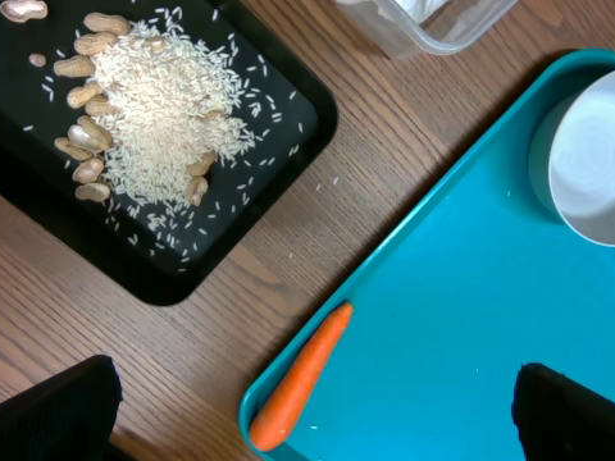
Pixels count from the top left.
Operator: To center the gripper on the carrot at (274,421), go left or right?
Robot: Left.
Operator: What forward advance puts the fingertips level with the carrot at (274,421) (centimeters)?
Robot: Around 15.2 centimeters.
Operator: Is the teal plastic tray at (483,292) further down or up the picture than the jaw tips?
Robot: Up.
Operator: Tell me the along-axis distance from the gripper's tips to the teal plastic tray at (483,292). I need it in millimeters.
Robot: Around 212 millimeters.
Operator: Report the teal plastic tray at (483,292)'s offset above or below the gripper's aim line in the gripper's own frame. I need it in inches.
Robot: Down: 4.8 inches.
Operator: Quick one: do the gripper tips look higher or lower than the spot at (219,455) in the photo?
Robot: Higher.
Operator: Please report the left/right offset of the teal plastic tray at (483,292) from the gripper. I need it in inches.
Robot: Right: 5.4 inches.
